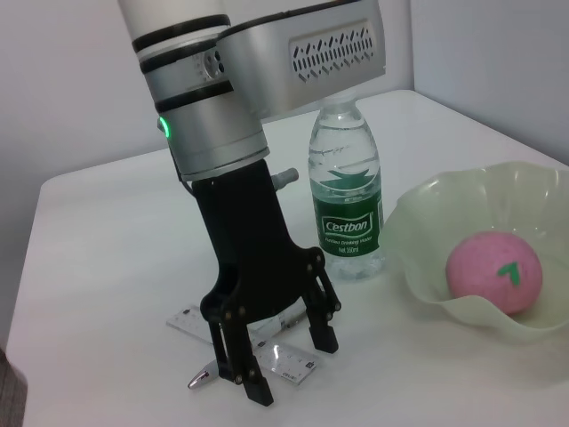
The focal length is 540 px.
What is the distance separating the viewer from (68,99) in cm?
75.2

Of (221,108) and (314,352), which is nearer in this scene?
(221,108)

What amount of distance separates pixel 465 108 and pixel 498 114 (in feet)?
0.235

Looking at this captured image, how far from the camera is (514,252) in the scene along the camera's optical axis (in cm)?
38.9

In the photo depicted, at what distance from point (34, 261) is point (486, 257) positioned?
465mm

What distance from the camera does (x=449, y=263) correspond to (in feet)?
1.355

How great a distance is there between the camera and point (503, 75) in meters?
0.675

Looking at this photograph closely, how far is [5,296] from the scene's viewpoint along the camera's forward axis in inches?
33.61

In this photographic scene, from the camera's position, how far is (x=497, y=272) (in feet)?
1.262

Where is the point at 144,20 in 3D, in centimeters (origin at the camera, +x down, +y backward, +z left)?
(-9.9, -27.6, 7.4)

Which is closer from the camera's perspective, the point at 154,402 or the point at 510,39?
the point at 154,402

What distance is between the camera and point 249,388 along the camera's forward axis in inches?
13.49

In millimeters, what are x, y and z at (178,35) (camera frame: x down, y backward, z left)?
(-92, -276, 57)

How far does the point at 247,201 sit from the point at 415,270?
0.164m

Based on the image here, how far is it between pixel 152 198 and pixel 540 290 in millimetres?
464

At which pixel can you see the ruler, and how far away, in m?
(283, 357), 0.409 m

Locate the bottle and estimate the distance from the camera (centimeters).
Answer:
[347,191], 43.2 centimeters

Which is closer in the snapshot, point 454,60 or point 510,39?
point 510,39

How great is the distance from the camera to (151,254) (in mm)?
566
